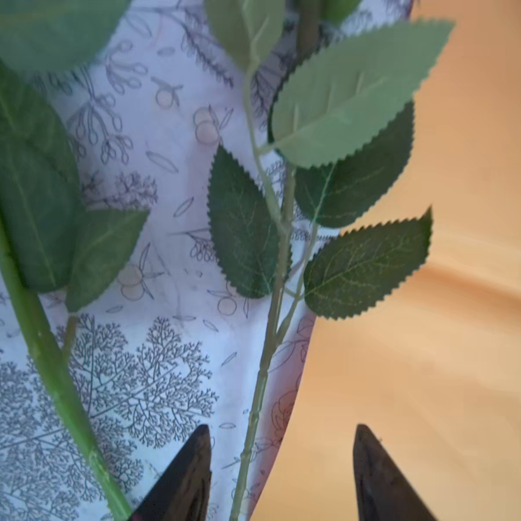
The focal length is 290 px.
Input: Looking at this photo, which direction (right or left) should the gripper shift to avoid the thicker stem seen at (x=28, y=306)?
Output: Right.
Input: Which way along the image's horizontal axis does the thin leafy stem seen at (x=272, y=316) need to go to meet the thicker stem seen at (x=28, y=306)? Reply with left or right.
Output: Left.
